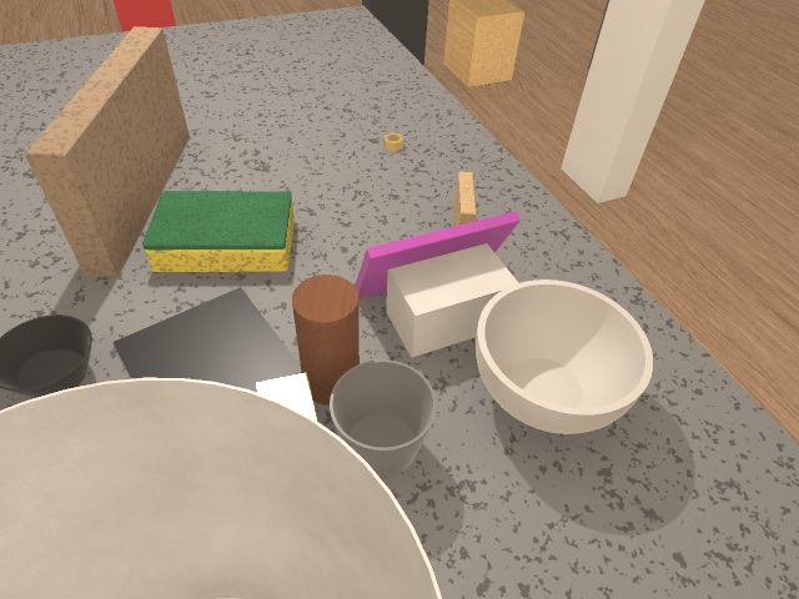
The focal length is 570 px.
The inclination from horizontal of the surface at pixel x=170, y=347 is 0°.
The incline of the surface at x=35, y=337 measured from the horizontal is 67°.
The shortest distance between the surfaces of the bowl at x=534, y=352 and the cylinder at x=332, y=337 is 7.4 cm.
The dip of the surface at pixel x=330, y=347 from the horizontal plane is 90°.
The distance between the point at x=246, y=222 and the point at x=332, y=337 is 17.5 cm.
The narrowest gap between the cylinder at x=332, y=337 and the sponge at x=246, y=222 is 9.6 cm.
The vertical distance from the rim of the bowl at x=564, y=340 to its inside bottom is 5.0 cm.
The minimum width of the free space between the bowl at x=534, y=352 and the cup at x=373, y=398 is 3.6 cm.
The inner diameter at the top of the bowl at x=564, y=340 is 9.8 cm.
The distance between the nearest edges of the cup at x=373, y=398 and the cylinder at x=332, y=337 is 1.1 cm.
